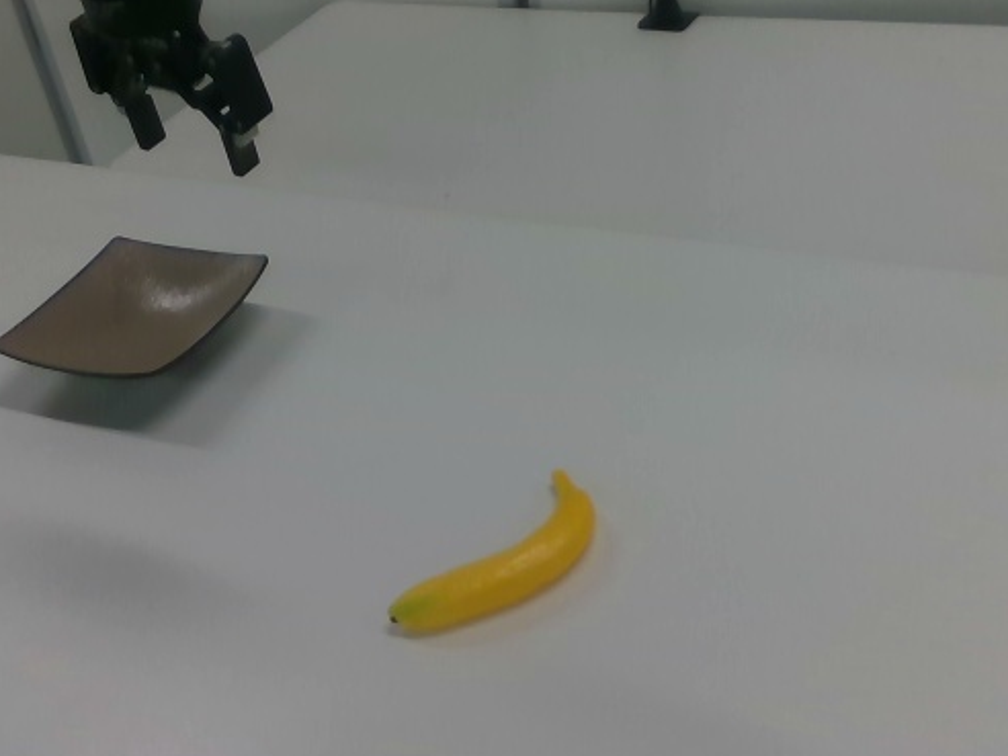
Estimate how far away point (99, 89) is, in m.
0.894
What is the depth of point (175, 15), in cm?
80.3
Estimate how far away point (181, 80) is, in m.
0.831
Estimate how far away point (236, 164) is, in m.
0.867
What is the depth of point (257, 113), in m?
0.836
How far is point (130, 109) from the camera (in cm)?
89.6
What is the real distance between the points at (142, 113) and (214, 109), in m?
0.095
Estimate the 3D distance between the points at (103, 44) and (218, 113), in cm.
10.7
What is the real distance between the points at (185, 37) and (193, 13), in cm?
1.7
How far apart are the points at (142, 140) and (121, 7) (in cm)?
14.5
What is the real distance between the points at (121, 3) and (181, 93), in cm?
7.6
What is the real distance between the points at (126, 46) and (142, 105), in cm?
6.5
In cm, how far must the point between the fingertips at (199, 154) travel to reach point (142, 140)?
4.6
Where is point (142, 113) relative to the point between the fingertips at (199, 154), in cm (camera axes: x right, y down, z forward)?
-4.2, -3.0, 0.2
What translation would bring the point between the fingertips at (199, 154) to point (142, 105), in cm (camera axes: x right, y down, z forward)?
-4.2, -3.6, 0.0
